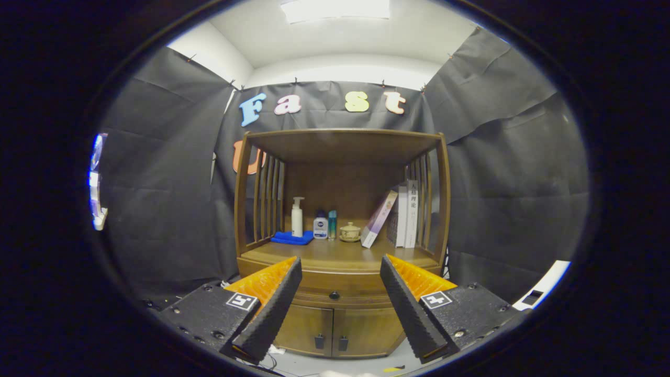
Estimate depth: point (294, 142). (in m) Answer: About 0.418 m.
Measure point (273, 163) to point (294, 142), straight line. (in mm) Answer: About 181 mm.
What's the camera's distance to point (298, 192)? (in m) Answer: About 0.667 m.
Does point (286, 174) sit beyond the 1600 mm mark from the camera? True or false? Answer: False.
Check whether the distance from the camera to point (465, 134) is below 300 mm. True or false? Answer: False.
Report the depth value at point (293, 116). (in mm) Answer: About 1075 mm.
